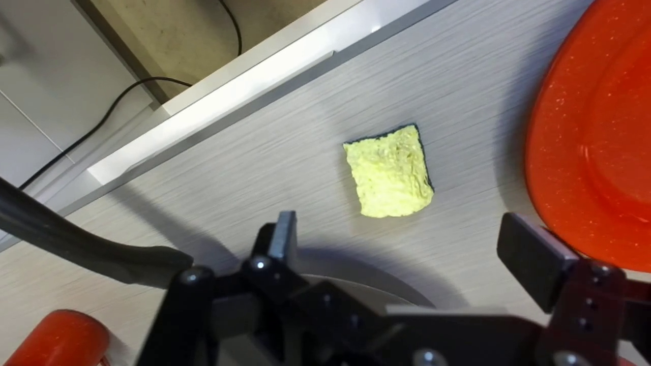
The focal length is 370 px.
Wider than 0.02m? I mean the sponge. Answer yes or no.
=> Yes
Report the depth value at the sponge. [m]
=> 0.263
